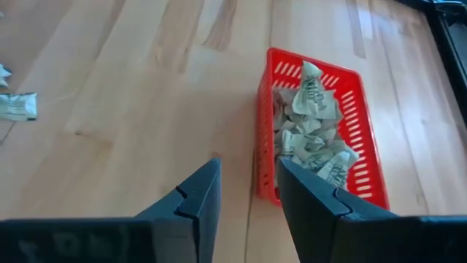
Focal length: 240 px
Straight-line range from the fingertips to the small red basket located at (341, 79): 203 millimeters.
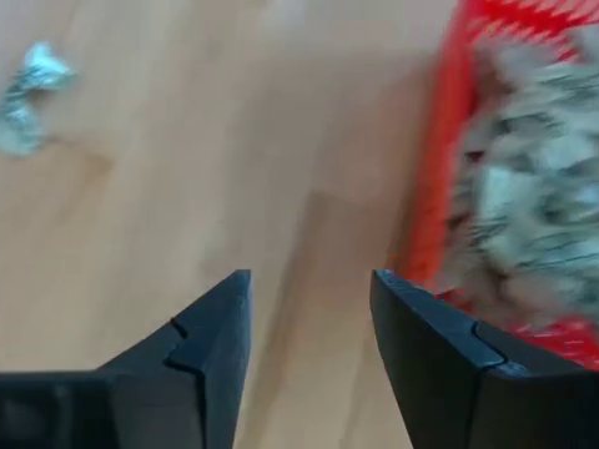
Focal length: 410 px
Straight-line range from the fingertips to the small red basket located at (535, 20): 154 millimeters.
